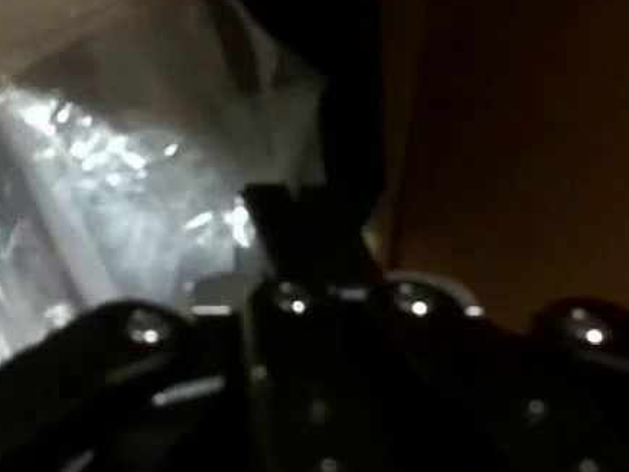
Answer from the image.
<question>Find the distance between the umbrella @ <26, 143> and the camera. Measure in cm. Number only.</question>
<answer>18.8</answer>
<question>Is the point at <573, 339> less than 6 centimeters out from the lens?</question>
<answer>no</answer>
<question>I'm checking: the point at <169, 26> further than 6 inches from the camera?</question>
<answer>yes</answer>
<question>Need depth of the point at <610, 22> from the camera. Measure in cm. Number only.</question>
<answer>24.7</answer>
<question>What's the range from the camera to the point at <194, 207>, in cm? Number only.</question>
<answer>19.7</answer>
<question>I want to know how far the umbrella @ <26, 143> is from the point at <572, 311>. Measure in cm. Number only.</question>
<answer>10.1</answer>
